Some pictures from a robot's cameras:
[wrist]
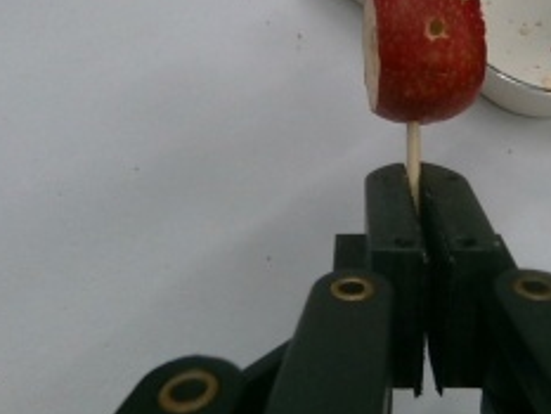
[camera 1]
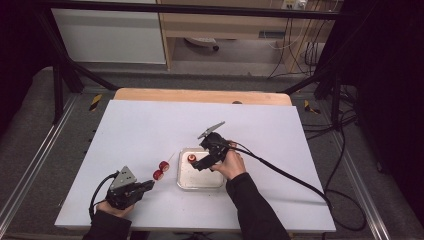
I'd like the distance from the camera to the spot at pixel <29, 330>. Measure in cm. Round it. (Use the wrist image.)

That's 14 centimeters.

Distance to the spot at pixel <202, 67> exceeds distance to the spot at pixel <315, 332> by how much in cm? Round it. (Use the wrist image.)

That's about 12 centimeters.

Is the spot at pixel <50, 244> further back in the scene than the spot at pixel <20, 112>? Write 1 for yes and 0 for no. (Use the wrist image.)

0

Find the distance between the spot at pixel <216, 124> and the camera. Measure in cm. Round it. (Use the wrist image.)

Looks like 17 centimeters.

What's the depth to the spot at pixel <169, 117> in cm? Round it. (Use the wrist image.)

17 centimeters.

